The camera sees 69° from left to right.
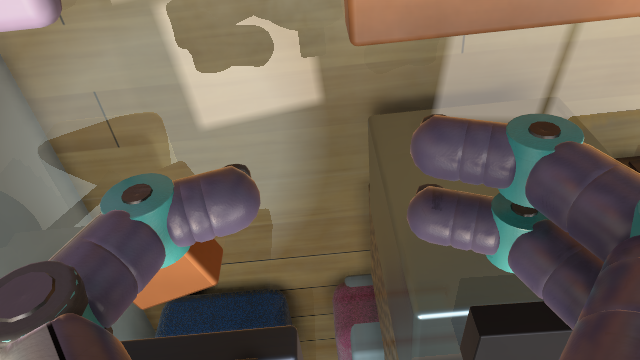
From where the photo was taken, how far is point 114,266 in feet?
0.280

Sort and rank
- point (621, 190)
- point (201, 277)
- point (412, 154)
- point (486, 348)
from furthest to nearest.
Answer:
point (486, 348)
point (201, 277)
point (412, 154)
point (621, 190)

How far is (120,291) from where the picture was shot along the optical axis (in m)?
0.086

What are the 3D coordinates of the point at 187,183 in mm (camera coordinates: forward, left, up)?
(100, 28, -1)

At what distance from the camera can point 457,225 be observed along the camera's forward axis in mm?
101

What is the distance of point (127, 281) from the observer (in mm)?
87

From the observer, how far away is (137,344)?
0.688 feet

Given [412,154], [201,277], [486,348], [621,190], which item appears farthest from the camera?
[486,348]

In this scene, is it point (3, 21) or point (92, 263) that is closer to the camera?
point (92, 263)

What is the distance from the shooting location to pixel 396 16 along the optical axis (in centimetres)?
11.0

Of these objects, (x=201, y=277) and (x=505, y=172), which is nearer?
(x=505, y=172)

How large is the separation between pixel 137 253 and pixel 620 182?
85 millimetres

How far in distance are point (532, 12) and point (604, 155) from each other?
1.84 inches

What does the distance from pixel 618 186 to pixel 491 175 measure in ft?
0.071

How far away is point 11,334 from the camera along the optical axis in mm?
71

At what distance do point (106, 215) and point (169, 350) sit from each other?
0.135 m

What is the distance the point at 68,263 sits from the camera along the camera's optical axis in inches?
3.24

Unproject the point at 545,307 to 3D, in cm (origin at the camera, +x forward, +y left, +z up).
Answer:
(20.6, -10.0, -5.7)

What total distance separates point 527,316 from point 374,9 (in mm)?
158

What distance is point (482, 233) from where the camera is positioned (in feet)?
0.327

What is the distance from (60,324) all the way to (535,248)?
0.086m

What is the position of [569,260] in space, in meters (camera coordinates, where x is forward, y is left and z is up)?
(0.087, -0.047, -0.015)

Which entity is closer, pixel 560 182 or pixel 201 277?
pixel 560 182
